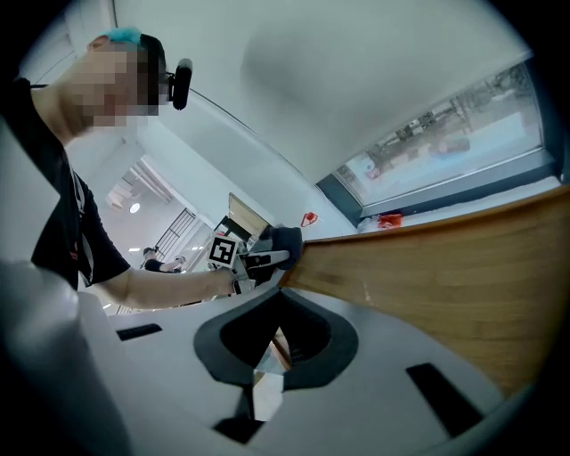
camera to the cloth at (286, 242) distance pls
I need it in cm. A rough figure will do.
I'd estimate 33 cm.

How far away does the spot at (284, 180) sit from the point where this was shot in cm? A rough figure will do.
55 cm from the camera.

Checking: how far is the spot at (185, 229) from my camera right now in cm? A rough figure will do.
Somewhere near 606 cm.

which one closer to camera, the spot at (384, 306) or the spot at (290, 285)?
Looks like the spot at (384, 306).

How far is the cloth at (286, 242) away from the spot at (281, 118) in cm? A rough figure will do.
The distance is about 40 cm.

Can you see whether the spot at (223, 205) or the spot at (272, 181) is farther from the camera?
The spot at (223, 205) is farther.

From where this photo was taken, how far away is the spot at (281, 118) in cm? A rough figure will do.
The spot at (281, 118) sits about 38 cm away.

